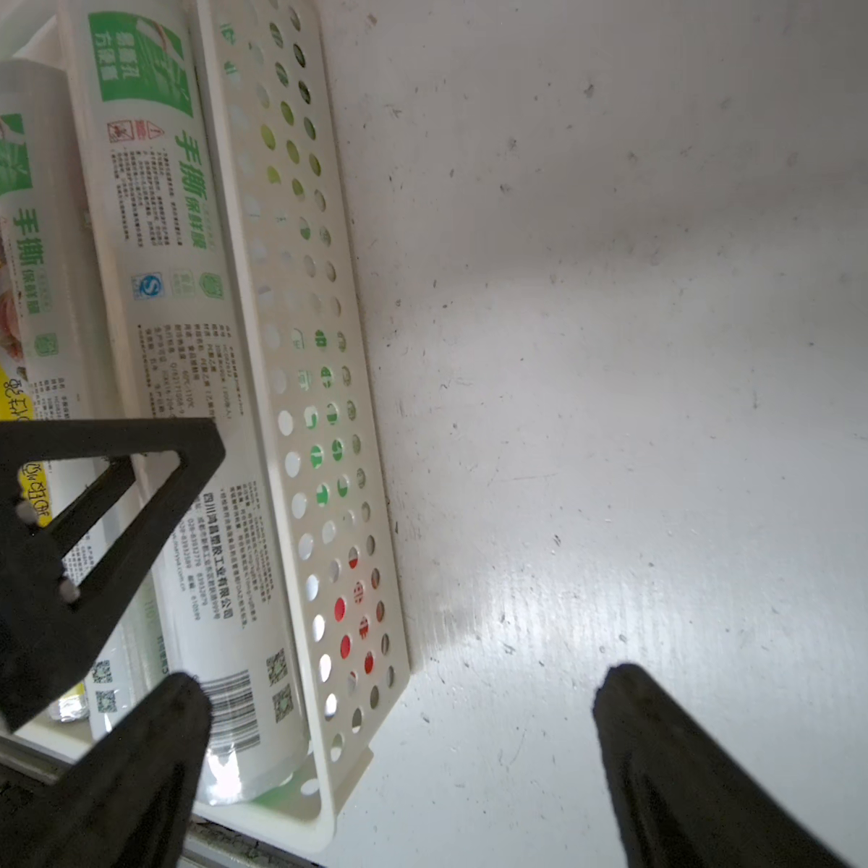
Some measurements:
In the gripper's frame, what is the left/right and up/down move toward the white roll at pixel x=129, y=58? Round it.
9 centimetres left, then 12 centimetres up
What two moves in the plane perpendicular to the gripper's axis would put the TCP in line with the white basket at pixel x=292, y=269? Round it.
4 centimetres left, then 6 centimetres up
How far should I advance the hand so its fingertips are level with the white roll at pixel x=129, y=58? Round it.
around 15 centimetres
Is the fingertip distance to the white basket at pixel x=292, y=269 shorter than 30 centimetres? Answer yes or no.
yes
